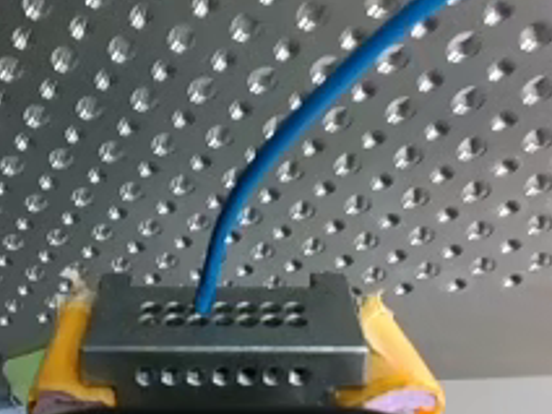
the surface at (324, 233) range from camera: 29.7 cm.
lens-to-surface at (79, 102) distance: 26.0 cm.
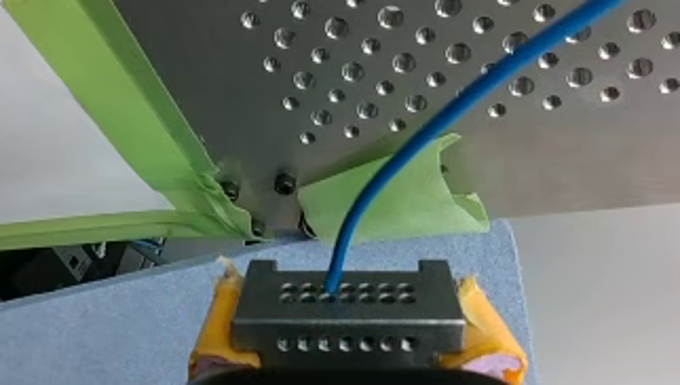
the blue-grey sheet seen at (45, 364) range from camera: 38.6 cm.
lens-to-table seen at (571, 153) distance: 26.4 cm.
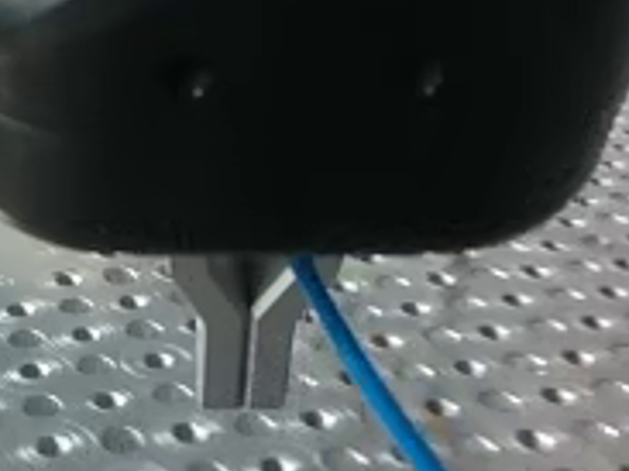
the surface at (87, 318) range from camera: 24.8 cm.
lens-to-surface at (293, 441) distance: 21.3 cm.
